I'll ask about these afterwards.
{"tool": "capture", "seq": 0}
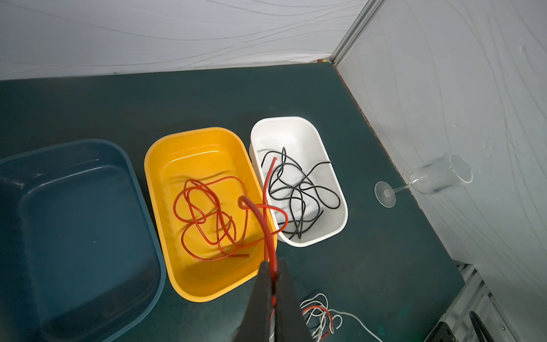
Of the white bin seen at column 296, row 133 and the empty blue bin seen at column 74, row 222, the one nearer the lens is the empty blue bin.
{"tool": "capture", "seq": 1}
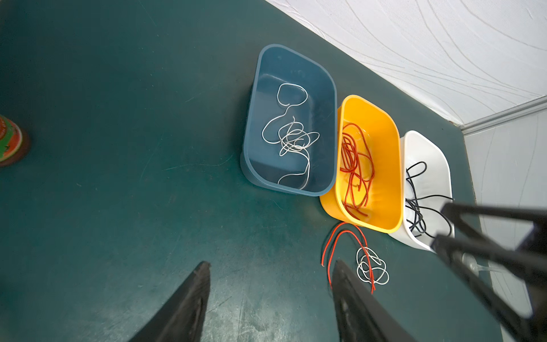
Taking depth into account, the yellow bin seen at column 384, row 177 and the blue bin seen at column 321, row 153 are 17 cm apart.
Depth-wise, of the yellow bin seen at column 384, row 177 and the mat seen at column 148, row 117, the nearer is the mat.
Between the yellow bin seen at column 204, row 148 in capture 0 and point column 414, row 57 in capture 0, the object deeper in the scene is point column 414, row 57 in capture 0.
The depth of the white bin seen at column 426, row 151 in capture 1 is 47 cm.
